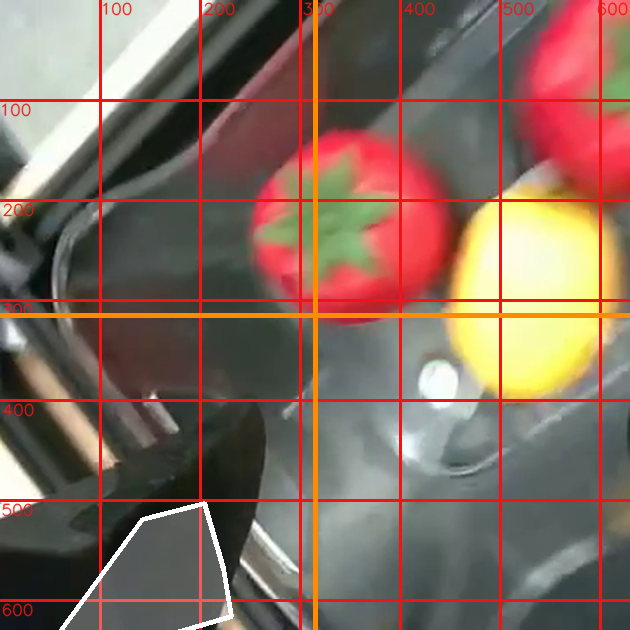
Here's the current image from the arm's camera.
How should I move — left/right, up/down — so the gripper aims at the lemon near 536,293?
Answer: right: 3.4 cm, up: 0.1 cm
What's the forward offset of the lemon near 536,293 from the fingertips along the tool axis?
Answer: around 8.0 cm
